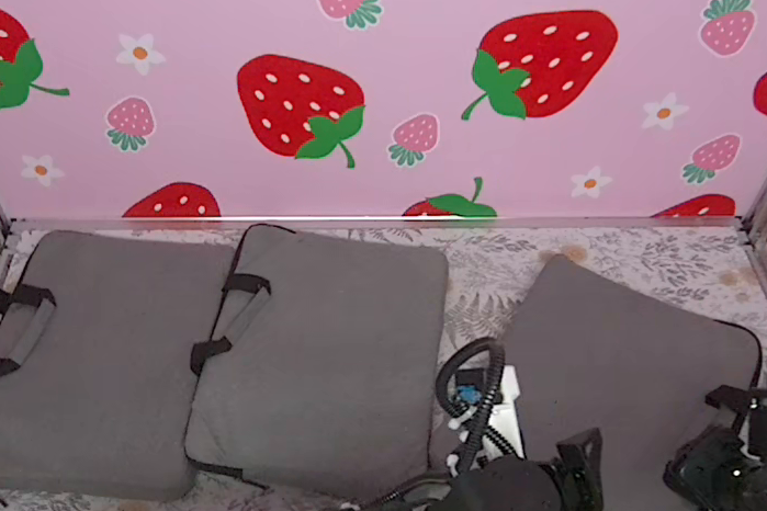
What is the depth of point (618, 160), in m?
1.190
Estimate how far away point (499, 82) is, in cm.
108.6
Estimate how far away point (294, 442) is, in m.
0.955
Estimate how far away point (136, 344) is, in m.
1.038
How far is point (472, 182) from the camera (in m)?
1.223
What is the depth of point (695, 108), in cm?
112.1
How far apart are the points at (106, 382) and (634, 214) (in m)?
0.854
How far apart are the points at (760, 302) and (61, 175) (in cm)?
104.5
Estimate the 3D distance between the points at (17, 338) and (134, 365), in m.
0.162
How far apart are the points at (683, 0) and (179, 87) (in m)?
0.660
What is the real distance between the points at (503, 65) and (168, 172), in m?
0.510
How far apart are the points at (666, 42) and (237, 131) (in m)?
0.590
